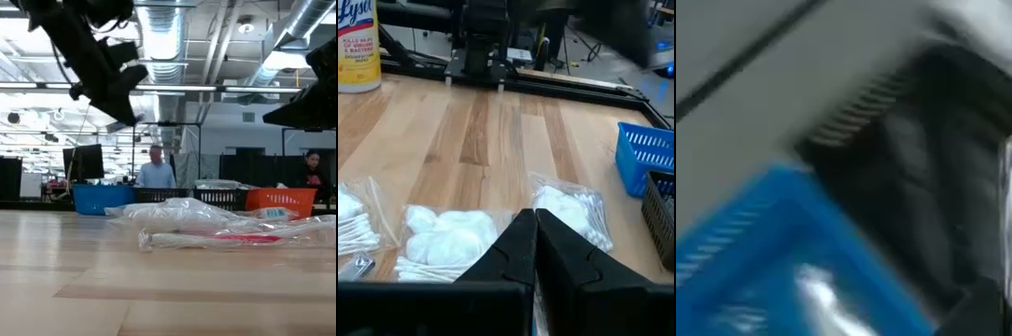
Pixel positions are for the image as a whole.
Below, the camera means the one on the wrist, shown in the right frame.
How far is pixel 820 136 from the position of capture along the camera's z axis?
315 millimetres

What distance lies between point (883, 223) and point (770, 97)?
1468 mm

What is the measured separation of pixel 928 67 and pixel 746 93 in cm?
151.1

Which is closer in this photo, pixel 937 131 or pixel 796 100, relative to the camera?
pixel 937 131

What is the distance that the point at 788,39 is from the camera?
186.5cm

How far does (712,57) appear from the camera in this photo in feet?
6.433

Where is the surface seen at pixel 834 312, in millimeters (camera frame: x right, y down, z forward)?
(-5, 81, 292)

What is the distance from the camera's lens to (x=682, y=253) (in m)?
0.297

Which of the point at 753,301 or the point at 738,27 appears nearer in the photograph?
the point at 753,301

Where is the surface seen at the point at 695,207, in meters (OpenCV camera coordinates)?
(-0.398, 0.115, 1.579)

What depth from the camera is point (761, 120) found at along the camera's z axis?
66.11 inches

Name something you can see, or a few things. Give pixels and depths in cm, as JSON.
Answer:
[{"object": "blue bin", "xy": [767, 301], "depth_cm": 31.4}]

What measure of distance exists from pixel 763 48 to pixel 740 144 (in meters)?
0.403

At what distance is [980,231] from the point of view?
0.910ft

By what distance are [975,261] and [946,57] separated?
12.5 centimetres

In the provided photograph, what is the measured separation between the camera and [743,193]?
294 millimetres

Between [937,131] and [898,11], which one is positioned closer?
[937,131]

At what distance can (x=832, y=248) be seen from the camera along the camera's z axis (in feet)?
1.033
